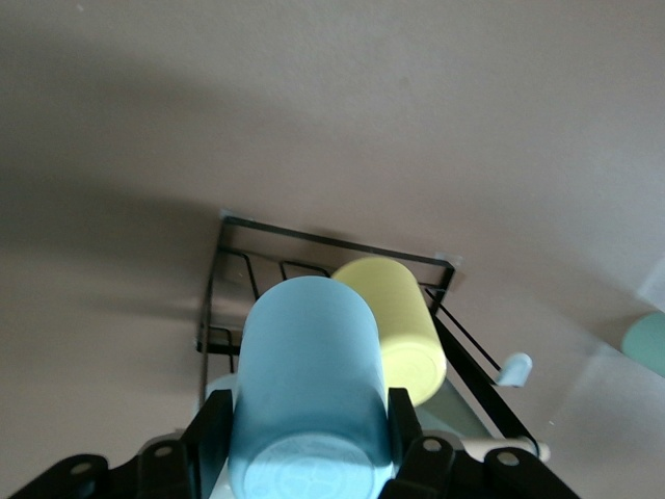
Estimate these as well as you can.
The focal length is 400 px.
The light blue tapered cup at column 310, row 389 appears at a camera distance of 13.2 centimetres.
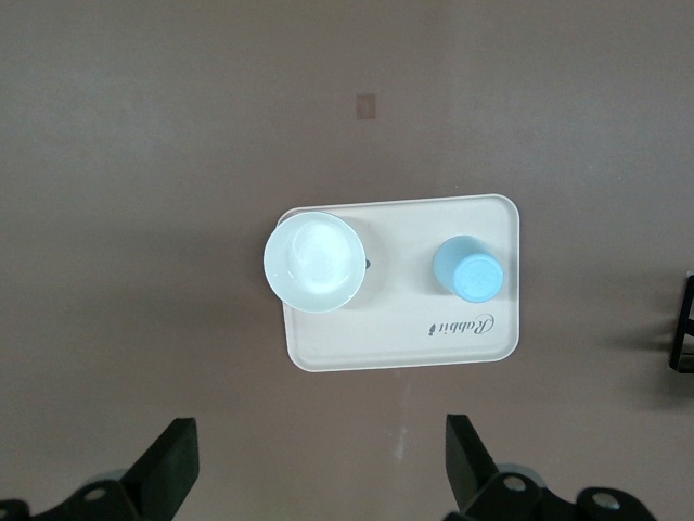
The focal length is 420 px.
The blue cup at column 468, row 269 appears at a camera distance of 45.2 centimetres.
